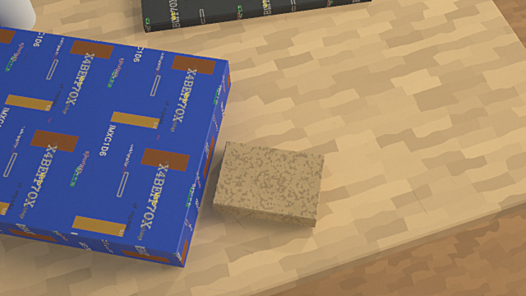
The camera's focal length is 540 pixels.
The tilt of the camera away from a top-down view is 27 deg.
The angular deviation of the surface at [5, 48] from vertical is 90 deg.
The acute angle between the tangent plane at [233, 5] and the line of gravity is 90 deg.
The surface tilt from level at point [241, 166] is 0 deg.
